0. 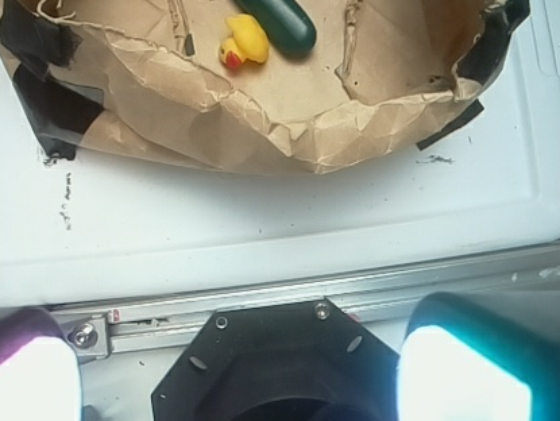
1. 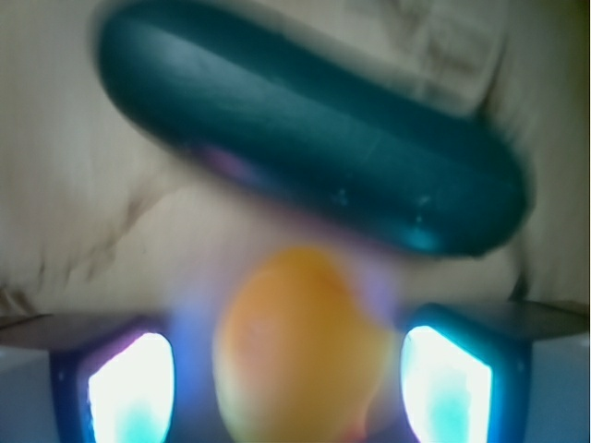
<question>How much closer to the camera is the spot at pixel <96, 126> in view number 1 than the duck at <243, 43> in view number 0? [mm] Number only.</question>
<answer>194</answer>
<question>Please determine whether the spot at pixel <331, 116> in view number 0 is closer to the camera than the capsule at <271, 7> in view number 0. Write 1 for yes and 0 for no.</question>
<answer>1</answer>
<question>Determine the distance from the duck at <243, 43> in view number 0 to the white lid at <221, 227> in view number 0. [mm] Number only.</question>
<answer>114</answer>
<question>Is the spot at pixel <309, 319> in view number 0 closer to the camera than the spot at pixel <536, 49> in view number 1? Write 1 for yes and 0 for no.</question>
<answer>0</answer>
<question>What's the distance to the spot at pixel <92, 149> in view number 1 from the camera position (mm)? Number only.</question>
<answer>69</answer>
